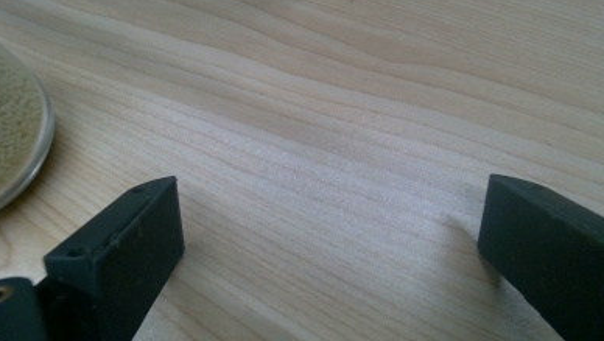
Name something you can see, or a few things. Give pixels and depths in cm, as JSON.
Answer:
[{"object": "grain jar", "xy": [0, 128], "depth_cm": 9.1}]

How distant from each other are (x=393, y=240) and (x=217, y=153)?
0.065 metres

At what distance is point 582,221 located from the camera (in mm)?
65

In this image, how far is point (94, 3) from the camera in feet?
0.498

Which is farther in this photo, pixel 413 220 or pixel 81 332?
pixel 413 220

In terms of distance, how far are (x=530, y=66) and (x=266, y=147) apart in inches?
4.48

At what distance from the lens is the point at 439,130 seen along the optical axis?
124 millimetres

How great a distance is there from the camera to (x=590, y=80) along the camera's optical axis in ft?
0.447

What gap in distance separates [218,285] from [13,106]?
0.078m

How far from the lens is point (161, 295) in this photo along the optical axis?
96 millimetres

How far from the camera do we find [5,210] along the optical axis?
0.352 feet

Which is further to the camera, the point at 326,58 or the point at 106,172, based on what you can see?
the point at 326,58

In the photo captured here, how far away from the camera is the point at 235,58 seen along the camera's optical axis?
0.454ft

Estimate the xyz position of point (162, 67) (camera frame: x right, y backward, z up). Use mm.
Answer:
(-57, -136, 42)

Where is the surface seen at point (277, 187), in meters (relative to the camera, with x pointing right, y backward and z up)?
(-0.008, -0.112, -0.006)

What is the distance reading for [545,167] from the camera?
0.117 metres

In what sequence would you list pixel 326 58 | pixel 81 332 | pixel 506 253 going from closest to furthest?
pixel 81 332
pixel 506 253
pixel 326 58

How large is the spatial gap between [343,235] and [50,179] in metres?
0.100
